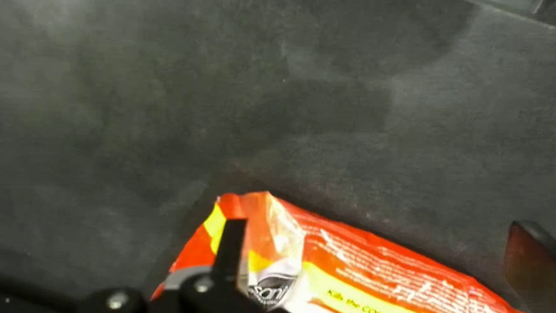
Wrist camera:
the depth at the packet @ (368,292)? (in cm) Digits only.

31

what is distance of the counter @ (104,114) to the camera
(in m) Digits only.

0.31

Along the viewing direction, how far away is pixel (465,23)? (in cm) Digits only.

26

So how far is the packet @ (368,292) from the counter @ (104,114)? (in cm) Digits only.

21

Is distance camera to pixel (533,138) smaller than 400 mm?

Yes.

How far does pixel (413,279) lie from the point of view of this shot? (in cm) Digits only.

32

